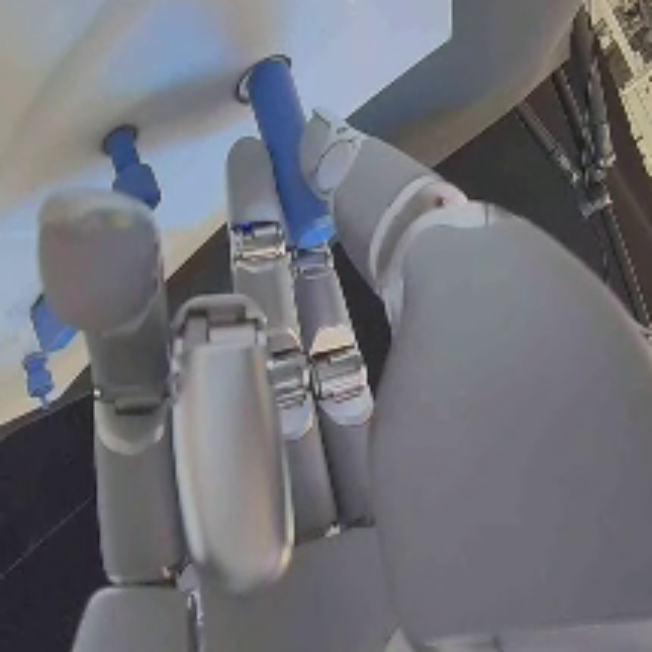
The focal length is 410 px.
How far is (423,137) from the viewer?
1.227 ft

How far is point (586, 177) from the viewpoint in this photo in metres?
0.559

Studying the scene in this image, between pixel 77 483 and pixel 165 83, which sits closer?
pixel 165 83

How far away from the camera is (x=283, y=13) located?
0.362 feet

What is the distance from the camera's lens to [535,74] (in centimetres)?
42.3

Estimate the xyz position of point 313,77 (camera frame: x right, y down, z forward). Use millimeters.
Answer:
(-7, -81, 155)

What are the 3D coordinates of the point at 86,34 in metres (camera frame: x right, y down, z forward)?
(-0.055, -0.048, 0.074)

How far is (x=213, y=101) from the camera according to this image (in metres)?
0.128

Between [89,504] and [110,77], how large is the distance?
0.906 m

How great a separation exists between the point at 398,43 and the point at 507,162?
50.2 cm

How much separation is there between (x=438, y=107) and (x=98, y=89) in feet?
0.936

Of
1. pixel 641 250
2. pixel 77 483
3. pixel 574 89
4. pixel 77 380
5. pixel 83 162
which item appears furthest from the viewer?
pixel 641 250

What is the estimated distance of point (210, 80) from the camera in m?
0.117

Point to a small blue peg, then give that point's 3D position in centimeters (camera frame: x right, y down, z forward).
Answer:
(286, 150), at (-1.3, -4.3, 12.2)

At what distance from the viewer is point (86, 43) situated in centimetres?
7.6

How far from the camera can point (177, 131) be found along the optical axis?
13.0cm

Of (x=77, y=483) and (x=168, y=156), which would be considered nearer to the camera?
(x=168, y=156)
